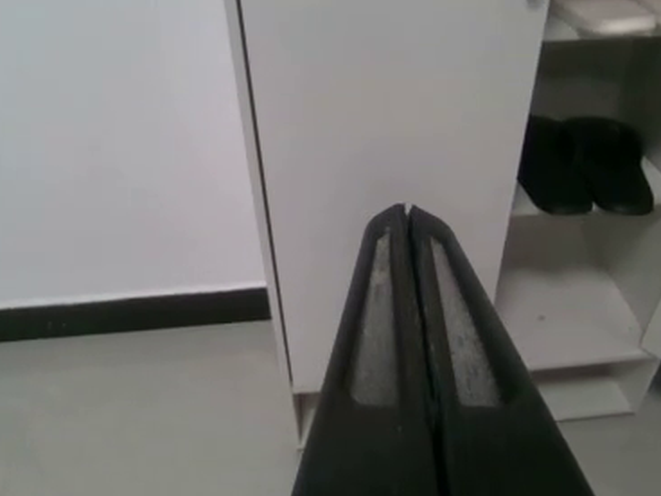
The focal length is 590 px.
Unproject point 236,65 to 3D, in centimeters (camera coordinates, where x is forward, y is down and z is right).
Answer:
(45.1, -13.7, -7.1)

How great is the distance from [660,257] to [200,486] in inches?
26.98

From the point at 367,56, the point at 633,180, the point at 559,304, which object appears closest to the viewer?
the point at 367,56

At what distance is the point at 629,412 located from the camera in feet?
2.82

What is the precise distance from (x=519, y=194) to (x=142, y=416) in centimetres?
63.6

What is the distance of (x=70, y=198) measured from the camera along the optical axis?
0.86m

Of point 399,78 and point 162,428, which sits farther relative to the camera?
point 162,428

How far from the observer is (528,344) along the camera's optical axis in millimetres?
798

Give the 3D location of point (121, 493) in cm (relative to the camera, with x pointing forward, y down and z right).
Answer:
(81.7, 33.6, -28.6)

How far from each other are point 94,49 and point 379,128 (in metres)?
0.42

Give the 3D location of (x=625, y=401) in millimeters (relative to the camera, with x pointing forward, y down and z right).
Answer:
(862, 231, 444)

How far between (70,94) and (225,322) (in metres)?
0.44

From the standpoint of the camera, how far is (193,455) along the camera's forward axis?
0.85 m

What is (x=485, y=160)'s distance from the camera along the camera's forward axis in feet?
1.79

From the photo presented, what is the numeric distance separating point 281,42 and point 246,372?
62.2 centimetres

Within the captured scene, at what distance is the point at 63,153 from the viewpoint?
0.82 metres

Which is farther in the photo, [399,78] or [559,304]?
[559,304]

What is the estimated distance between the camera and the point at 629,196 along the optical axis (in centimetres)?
67.1

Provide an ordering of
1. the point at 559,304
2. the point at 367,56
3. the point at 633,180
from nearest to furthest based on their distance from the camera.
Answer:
the point at 367,56
the point at 633,180
the point at 559,304

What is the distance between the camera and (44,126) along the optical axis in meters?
0.79

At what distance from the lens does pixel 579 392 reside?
874mm

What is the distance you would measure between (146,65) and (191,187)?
0.18 metres
